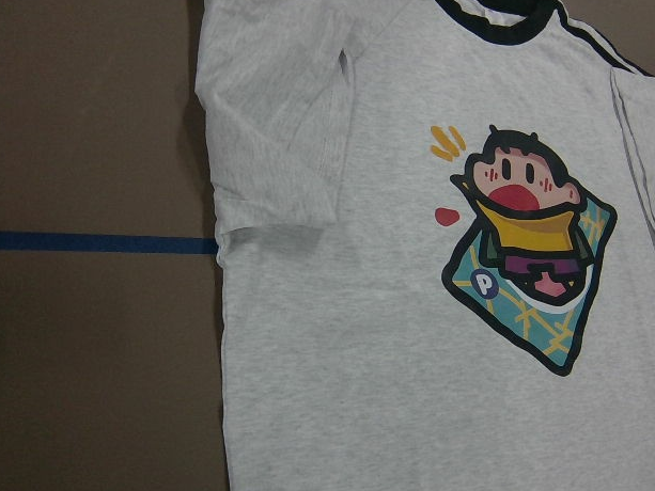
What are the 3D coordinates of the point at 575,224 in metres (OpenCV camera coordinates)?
(0.223, -0.019, 0.445)

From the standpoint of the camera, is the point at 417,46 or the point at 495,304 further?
the point at 417,46

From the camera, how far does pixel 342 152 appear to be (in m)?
0.362

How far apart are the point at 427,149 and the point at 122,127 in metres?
0.226

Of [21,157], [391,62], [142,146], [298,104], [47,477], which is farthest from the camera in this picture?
[391,62]

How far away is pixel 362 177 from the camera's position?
1.192 feet

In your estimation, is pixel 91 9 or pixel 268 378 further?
pixel 91 9

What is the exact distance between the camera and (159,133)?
31.0 cm

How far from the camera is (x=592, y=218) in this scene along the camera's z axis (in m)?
0.457

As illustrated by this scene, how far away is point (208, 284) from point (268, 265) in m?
0.039

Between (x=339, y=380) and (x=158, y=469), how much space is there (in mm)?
114

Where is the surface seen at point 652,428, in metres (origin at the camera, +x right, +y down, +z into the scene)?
(0.272, 0.154, 0.412)

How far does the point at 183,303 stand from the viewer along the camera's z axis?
290 mm

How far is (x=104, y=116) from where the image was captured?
0.302 metres

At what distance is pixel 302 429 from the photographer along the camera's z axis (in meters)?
0.296

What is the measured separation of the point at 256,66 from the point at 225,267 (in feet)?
0.488

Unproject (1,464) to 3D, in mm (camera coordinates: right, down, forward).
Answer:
(-155, 104, 235)

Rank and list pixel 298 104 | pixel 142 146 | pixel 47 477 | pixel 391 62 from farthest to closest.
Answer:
1. pixel 391 62
2. pixel 298 104
3. pixel 142 146
4. pixel 47 477

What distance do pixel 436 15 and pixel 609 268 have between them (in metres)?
0.276

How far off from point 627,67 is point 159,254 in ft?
1.791

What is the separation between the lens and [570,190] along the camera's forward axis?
1.497 feet

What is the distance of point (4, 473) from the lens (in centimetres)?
23.4

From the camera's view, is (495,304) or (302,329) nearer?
(302,329)
